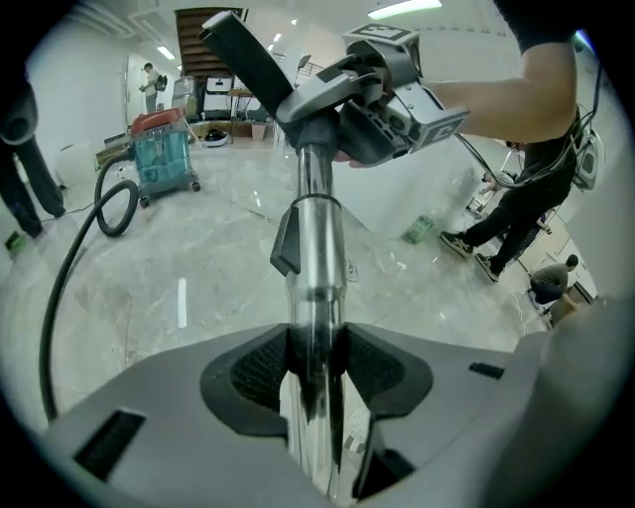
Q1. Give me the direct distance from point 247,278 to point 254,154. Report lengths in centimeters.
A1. 151

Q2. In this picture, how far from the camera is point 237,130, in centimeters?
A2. 201

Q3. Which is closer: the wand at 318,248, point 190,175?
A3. wand at 318,248

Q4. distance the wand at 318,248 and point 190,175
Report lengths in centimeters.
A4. 93

